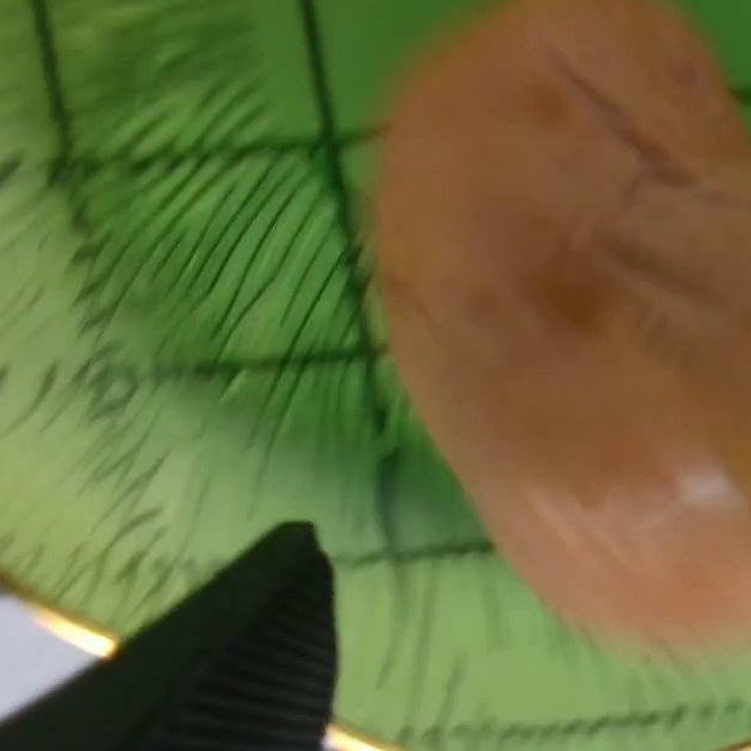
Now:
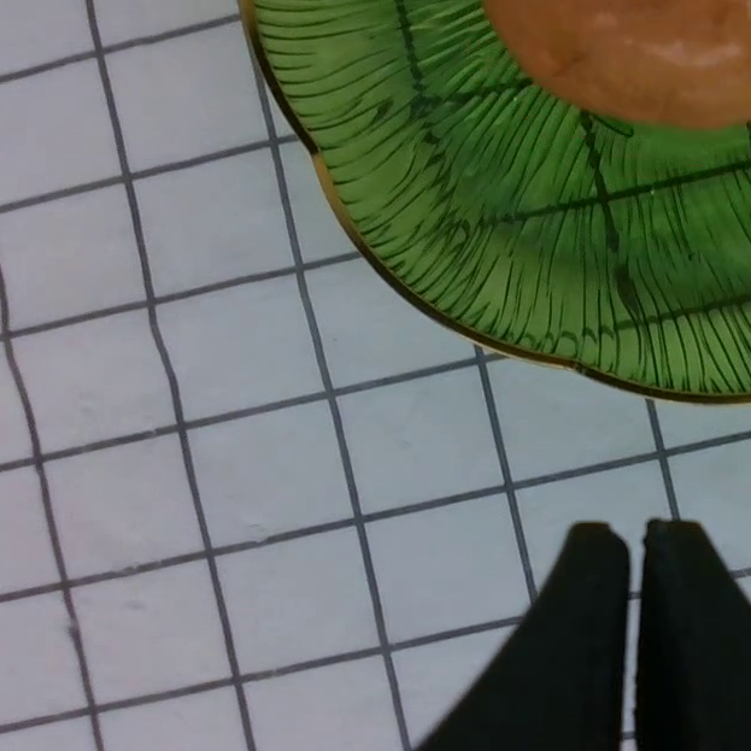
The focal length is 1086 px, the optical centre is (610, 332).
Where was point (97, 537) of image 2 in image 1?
out of view
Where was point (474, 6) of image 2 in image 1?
[167, 3]
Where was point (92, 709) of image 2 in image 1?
out of view
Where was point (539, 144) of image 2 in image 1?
[266, 254]
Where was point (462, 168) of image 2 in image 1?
[130, 281]
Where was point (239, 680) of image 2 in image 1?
out of view
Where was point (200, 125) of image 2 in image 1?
out of view
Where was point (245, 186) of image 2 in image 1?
out of view
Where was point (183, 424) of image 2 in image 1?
out of view
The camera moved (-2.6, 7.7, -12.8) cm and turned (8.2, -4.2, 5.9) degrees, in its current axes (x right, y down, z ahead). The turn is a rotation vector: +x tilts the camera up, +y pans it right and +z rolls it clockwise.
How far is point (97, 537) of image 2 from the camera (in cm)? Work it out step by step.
In image 1: out of view, so can't triangulate
Estimated depth ≈ 34.1 cm
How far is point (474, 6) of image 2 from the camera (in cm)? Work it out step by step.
In image 1: (167, 3)
Lens distortion: small
Corrected for the turn = (167, 3) rotated by (-8.2, 4.2, -5.9) degrees = (247, 213)
Parallax in x = 247 - 474 = -227 px
Pixels from centre = 247 - 610 = -363 px
Depth = (focal length × move right - pixels from centre × move ahead) / parallax = (1086 × (-2.6) - (-363) × (-12.8)) / (-227) = (-2823.6 - 4646.4) / (-227) = -7470 / (-227) = 32.9 cm
